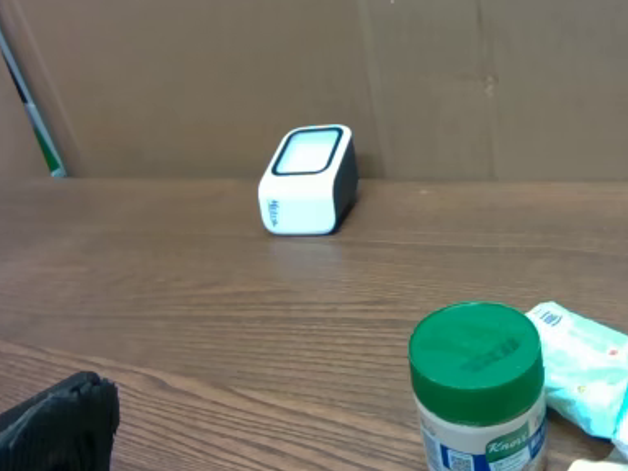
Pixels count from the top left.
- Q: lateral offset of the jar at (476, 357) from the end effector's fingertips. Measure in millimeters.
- I'd say 41mm right.
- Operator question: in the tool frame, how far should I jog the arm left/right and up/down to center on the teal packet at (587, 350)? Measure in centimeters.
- Move 12.1cm right and 14.4cm down.
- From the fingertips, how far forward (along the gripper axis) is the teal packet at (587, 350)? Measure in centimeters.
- The teal packet at (587, 350): 18.8cm.
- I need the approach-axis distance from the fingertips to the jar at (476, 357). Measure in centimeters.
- 12.8cm or so.
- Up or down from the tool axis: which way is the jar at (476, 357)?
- Go down.
